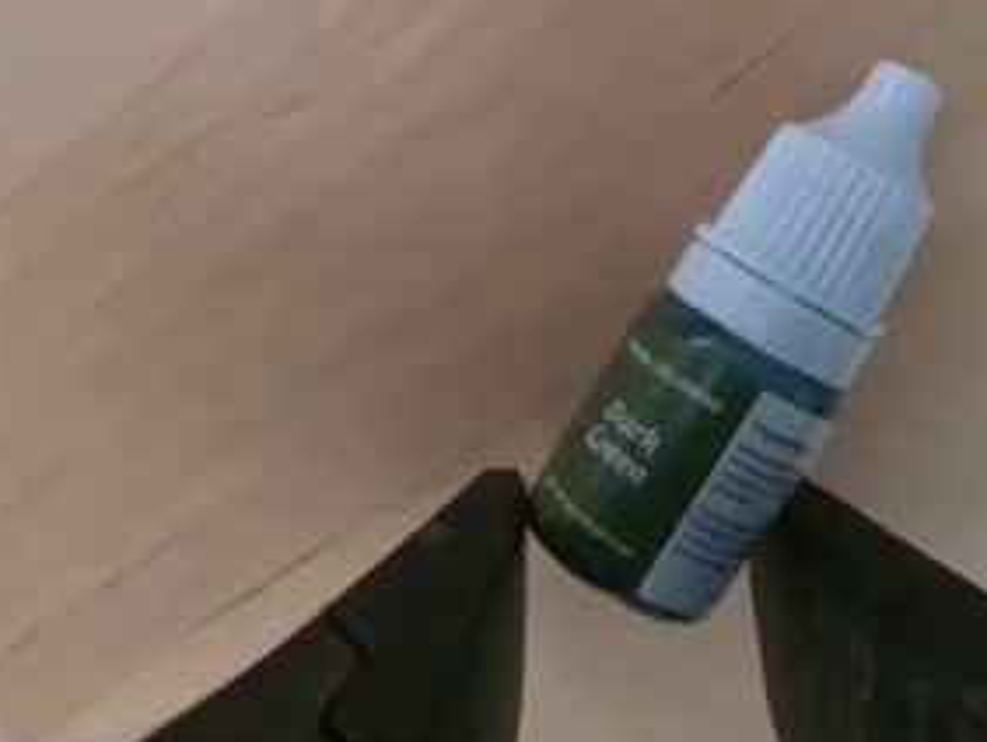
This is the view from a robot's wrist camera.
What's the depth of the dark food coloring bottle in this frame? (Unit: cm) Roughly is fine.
9 centimetres

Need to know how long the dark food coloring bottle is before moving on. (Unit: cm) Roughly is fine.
5 centimetres

